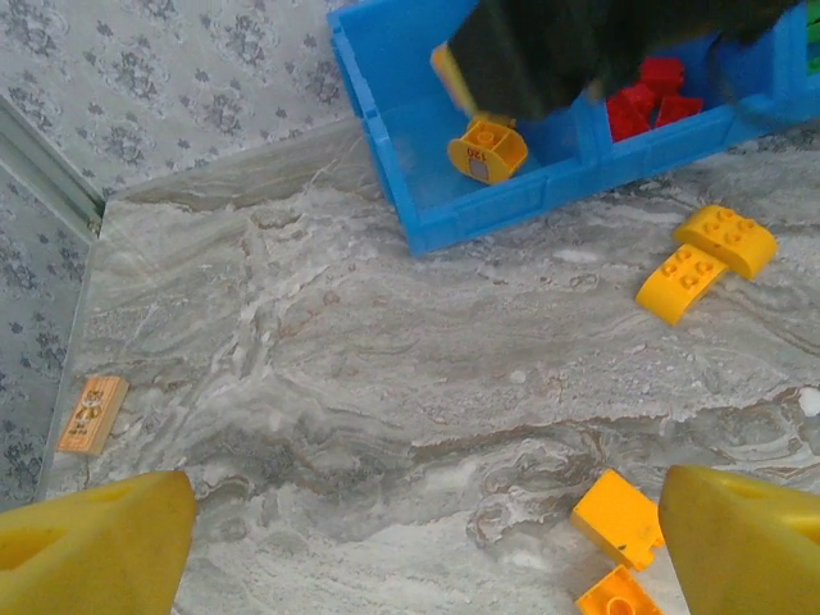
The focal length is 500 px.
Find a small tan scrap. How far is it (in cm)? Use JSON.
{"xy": [86, 432], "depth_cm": 37.5}
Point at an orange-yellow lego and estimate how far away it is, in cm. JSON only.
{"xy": [613, 515], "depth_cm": 26.3}
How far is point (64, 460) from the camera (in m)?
0.382
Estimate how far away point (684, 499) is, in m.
0.084
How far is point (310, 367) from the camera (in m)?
0.386
